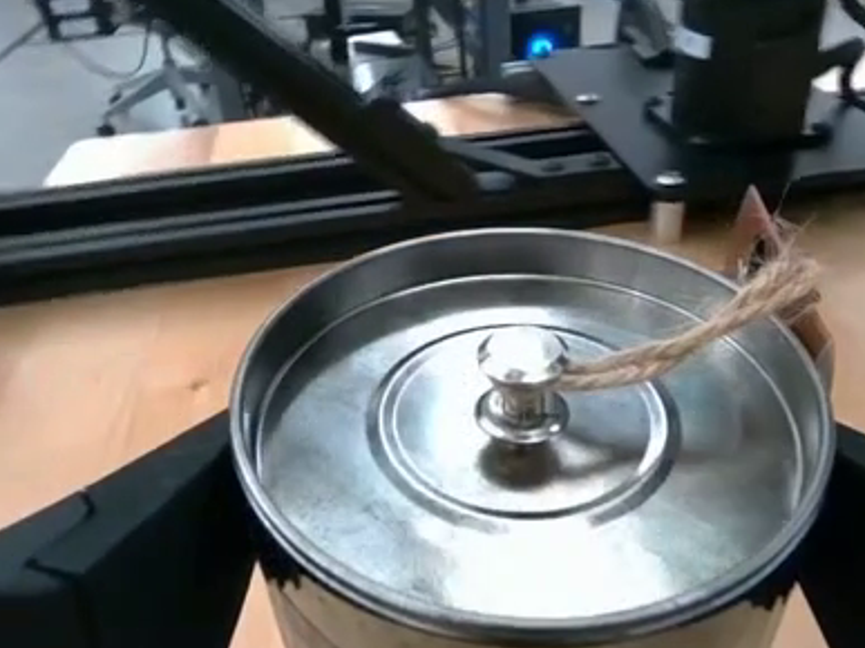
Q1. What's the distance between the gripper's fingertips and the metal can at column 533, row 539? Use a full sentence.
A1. The metal can at column 533, row 539 lies roughly 29 mm from the fingertips.

